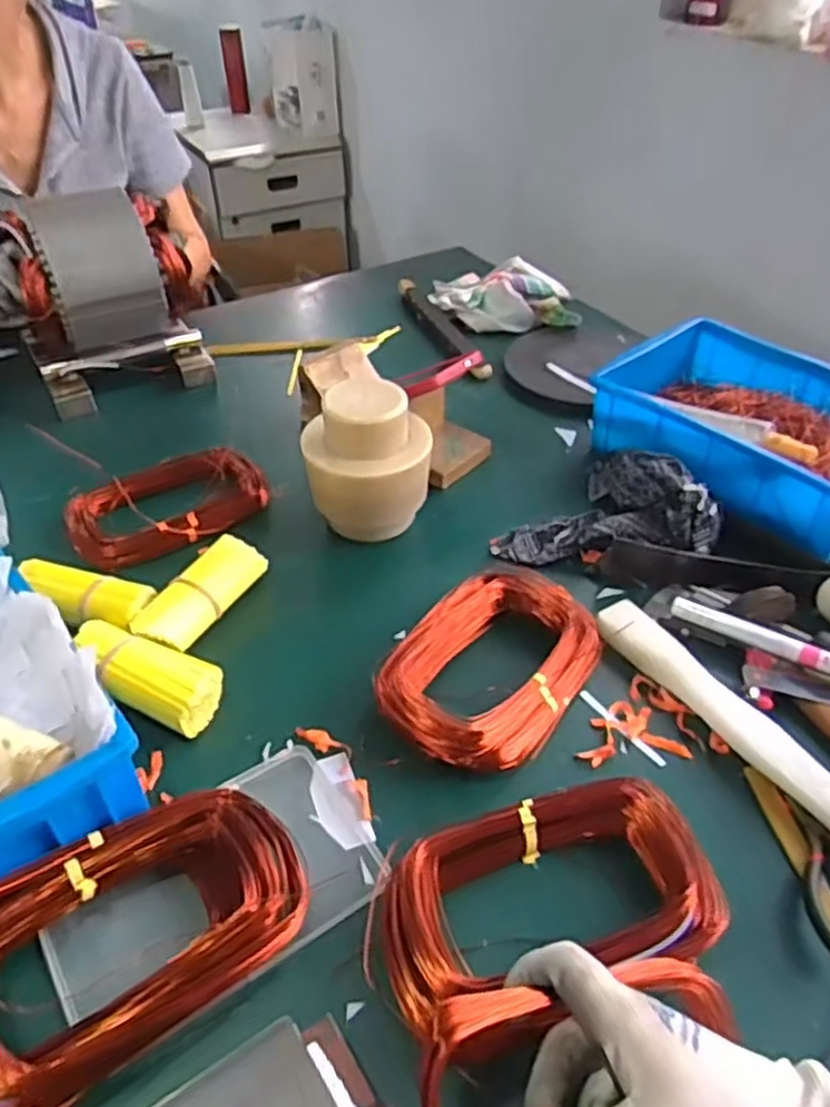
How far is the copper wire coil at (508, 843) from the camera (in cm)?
44.5
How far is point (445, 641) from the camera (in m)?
0.54
